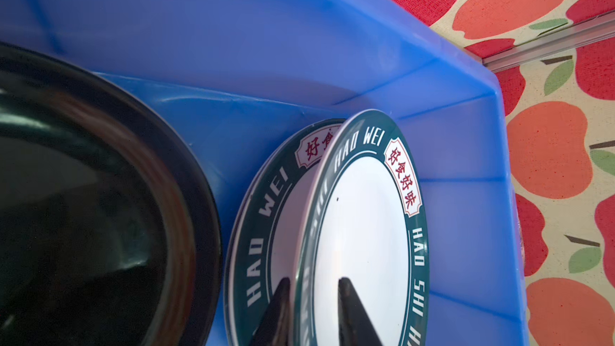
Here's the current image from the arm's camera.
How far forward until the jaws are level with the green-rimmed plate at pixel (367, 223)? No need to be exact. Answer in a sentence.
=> The green-rimmed plate at pixel (367, 223) is 59 mm ahead.
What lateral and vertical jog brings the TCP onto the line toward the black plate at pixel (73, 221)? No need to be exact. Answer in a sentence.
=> It needs 90 mm left and 27 mm up.
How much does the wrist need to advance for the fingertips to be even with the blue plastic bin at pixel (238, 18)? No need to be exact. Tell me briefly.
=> About 31 mm.
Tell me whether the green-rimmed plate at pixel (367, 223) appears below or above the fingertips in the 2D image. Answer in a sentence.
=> The green-rimmed plate at pixel (367, 223) appears above the fingertips in the 2D image.
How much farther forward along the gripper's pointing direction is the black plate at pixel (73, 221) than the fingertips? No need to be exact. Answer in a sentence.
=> I'd say 8 mm.
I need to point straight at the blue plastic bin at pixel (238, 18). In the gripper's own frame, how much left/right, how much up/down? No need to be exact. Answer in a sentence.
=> In the tool frame, pointing the fingers straight at the blue plastic bin at pixel (238, 18) calls for a shift of 25 mm left and 90 mm up.
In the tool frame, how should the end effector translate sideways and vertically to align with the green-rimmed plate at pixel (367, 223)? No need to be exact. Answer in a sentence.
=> To center the green-rimmed plate at pixel (367, 223) on the tool axis, the gripper moves 35 mm right and 22 mm down.
